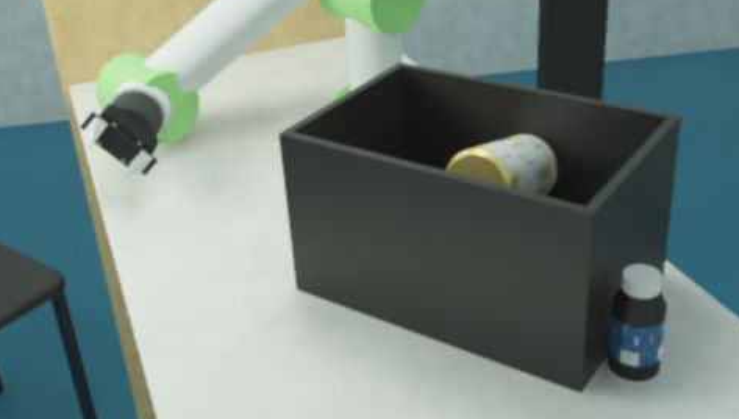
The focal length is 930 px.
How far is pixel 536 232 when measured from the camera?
717mm

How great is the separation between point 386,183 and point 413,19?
44.4 cm

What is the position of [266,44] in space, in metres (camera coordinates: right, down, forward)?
(-0.170, -0.272, 1.523)

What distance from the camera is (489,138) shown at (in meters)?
0.940

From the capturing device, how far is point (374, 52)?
1.177 metres

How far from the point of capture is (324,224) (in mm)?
853

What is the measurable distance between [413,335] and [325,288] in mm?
102

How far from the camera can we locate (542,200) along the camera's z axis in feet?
2.301

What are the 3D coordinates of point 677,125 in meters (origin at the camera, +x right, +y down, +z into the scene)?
(0.273, -0.074, 0.816)

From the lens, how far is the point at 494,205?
729 millimetres

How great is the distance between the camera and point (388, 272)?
83.3cm

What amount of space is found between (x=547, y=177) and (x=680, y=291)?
0.167 meters

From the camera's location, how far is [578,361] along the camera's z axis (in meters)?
0.750

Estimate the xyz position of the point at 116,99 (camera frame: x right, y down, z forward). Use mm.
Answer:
(-304, -133, 1116)

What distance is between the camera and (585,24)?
99.51 inches
